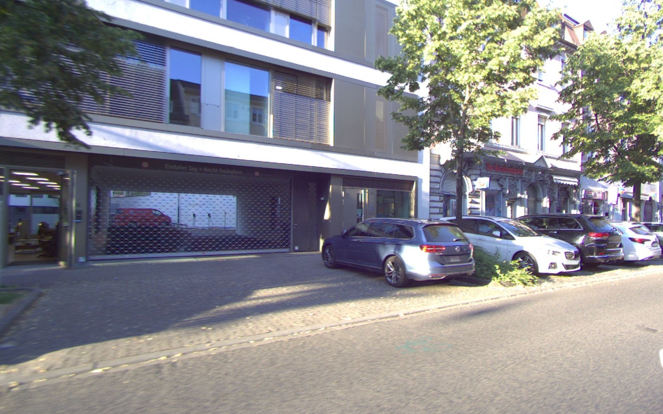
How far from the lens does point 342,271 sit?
30.0 ft

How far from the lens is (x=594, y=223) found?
34.4 feet

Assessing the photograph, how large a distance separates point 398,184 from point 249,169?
21.2 feet

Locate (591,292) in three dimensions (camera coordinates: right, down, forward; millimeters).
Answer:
(5377, 1707, 7146)

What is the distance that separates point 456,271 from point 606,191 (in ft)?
77.8

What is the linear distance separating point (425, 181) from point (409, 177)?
0.94m

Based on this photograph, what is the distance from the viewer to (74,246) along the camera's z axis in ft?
32.6

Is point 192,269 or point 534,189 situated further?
point 534,189

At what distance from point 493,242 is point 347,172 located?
239 inches

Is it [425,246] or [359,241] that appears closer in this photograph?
[425,246]

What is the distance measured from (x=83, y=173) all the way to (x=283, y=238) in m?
7.73

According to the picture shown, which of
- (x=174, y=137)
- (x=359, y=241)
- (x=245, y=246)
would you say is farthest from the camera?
(x=245, y=246)

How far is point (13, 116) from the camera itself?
885 cm

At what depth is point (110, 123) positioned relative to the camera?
32.5ft

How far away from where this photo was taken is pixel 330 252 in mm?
10030

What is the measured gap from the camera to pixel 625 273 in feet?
32.2

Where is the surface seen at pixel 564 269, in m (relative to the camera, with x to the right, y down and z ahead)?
(6.84, 1.76, 10.14)

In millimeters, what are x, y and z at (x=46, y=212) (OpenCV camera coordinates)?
(-20502, 408, 25597)

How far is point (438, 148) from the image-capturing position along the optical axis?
16.4m

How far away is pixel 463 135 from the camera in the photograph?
10.2 meters

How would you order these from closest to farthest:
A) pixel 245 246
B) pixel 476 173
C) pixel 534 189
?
pixel 245 246, pixel 476 173, pixel 534 189

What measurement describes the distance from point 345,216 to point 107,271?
8083 mm

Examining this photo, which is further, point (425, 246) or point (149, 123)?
point (149, 123)
